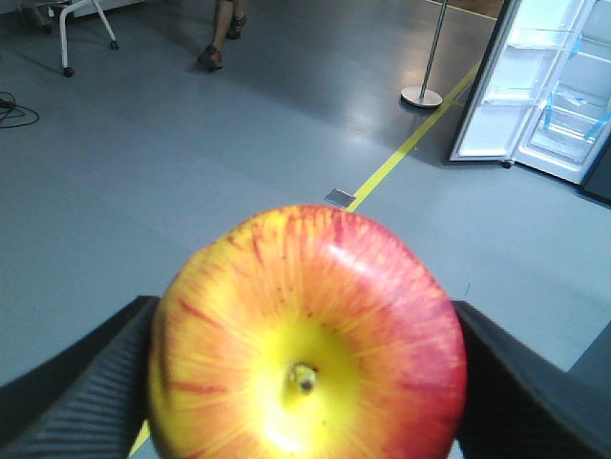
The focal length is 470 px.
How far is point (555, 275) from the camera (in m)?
1.91
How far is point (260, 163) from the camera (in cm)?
229.3
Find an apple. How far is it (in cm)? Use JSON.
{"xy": [308, 338], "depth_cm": 10.0}
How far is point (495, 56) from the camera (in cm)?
207.7
